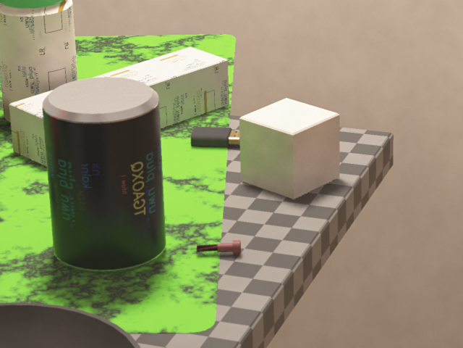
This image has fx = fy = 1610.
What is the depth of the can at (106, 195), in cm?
103.8
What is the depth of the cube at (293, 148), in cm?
115.5
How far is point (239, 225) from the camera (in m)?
1.094
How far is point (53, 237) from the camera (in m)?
1.047
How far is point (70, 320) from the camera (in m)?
0.915
